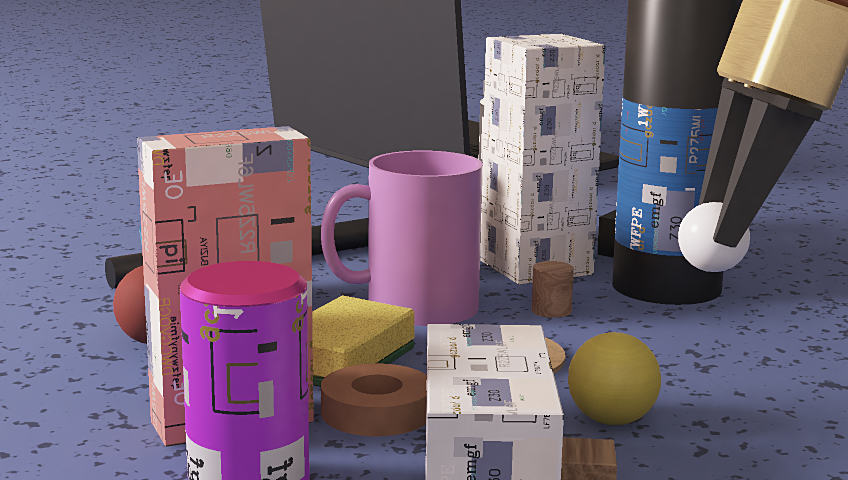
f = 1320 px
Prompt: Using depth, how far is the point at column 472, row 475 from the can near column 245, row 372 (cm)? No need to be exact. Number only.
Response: 13

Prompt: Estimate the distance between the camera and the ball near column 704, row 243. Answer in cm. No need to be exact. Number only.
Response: 73

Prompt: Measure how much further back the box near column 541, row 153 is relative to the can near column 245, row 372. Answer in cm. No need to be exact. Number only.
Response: 38

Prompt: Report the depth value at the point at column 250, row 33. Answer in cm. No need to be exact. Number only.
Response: 251

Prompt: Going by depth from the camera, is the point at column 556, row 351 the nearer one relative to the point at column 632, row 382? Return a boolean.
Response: false

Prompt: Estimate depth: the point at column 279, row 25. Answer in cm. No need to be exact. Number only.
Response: 151

